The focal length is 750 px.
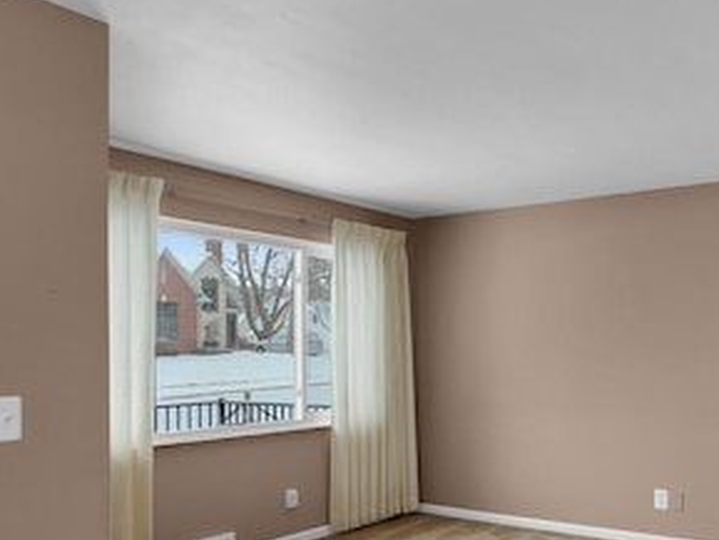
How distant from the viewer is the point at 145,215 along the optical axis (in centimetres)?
431

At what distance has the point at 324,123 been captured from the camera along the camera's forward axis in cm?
369

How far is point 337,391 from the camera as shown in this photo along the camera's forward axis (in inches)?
206

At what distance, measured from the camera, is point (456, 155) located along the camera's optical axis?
163 inches

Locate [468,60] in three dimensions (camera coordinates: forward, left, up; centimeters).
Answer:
(285, -42, 76)

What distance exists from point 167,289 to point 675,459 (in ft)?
10.7

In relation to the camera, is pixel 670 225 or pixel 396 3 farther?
pixel 670 225

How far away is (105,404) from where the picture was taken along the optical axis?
2.67 metres

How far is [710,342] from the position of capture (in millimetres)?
4396

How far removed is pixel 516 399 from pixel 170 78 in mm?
3266

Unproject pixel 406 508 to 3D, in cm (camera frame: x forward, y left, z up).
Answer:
(571, -37, -186)

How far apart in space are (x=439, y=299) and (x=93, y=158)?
11.6 feet

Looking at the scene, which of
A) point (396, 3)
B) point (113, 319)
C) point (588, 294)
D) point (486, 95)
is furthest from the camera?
point (588, 294)

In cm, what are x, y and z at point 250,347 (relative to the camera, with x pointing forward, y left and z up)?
(505, 68, -52)

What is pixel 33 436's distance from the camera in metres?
2.49

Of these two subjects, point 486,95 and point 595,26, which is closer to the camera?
point 595,26

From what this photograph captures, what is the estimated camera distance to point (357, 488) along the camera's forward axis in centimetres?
531

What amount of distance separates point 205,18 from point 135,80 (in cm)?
75

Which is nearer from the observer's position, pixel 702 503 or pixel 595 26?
pixel 595 26

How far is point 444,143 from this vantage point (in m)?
3.93

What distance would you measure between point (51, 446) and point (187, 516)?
6.86 ft

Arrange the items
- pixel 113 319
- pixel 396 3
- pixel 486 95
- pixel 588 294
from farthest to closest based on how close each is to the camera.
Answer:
pixel 588 294, pixel 113 319, pixel 486 95, pixel 396 3

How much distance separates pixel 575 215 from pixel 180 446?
295cm
